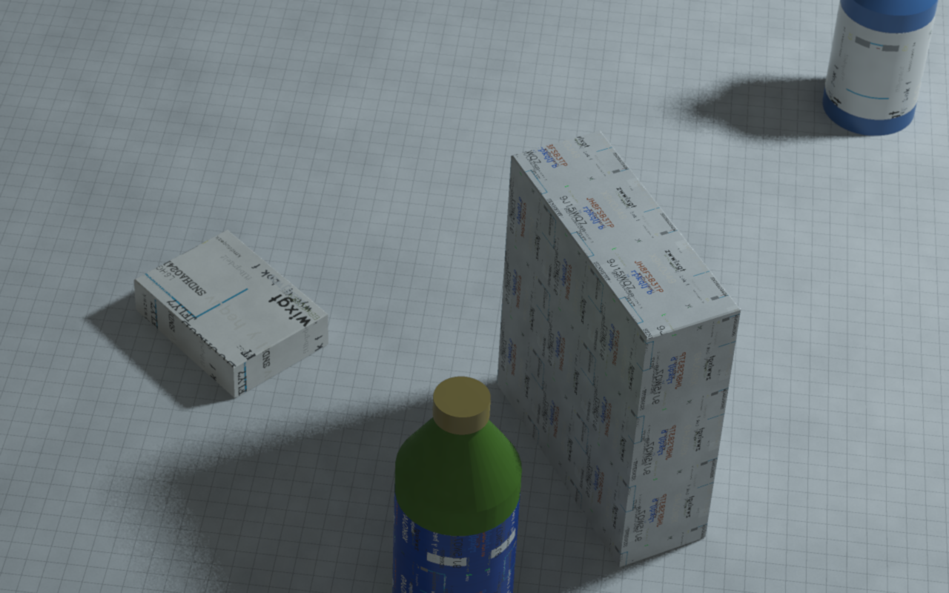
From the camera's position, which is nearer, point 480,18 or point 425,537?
point 425,537

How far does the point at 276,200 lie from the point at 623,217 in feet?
1.172

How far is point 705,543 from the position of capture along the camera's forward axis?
1438mm

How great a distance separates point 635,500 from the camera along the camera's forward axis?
1385mm

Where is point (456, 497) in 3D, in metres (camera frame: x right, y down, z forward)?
(-0.010, 0.106, 1.282)

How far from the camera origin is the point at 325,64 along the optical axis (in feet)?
5.759

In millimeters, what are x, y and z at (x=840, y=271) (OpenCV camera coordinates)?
(242, -16, 1615)

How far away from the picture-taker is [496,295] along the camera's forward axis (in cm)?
158.6

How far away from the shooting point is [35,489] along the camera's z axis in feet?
4.755

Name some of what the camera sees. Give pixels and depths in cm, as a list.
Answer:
- box (614,345): 133.7 cm

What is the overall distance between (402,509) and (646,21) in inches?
24.18

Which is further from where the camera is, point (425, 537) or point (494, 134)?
point (494, 134)

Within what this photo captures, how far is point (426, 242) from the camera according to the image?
5.317 ft

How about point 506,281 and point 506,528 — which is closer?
point 506,528

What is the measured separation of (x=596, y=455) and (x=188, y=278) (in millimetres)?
306

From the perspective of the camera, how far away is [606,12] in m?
1.812

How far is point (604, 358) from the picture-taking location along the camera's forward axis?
4.443 ft

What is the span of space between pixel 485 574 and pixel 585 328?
151 millimetres
